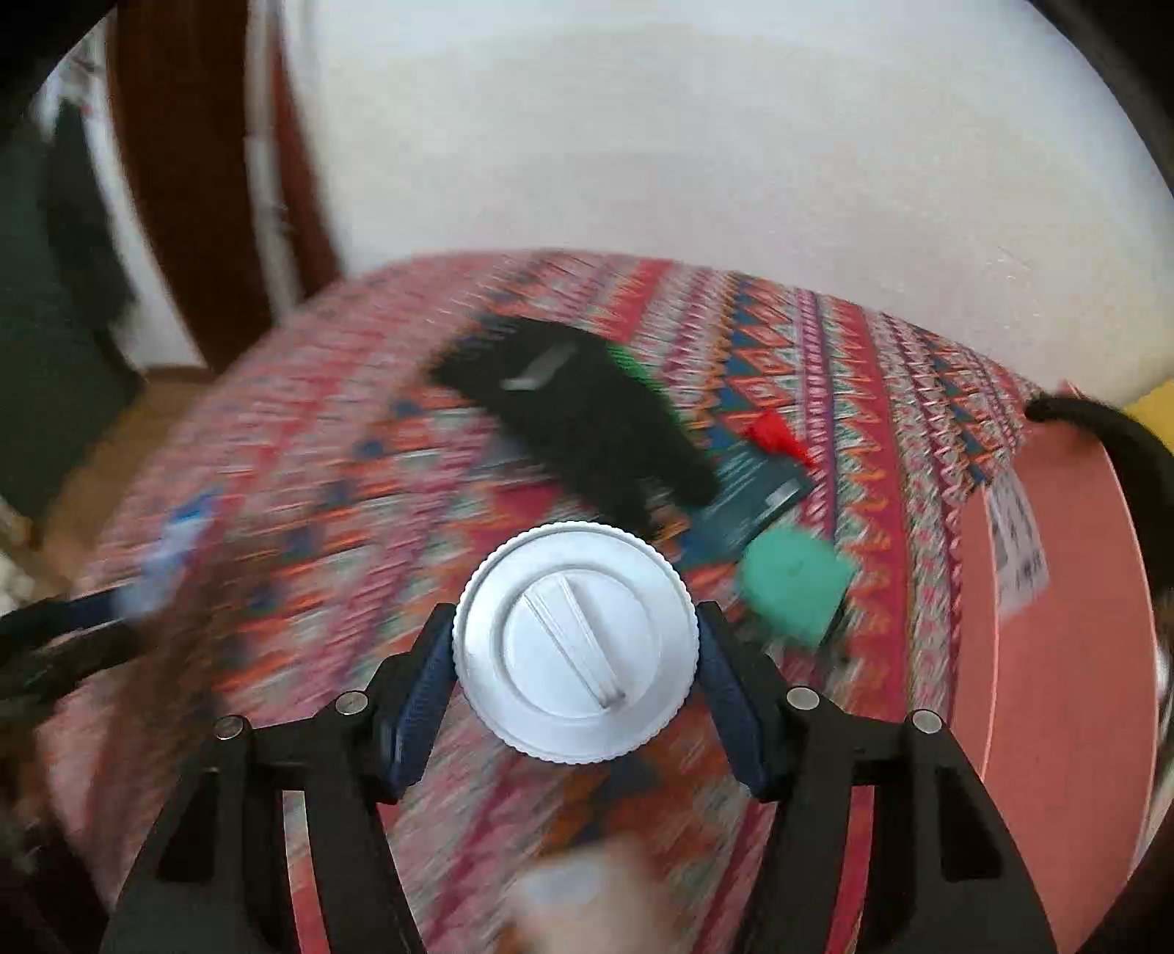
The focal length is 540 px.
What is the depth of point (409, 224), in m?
0.66
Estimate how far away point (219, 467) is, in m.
0.33
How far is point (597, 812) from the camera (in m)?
0.20
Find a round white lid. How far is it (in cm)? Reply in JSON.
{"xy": [577, 643], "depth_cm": 9.4}
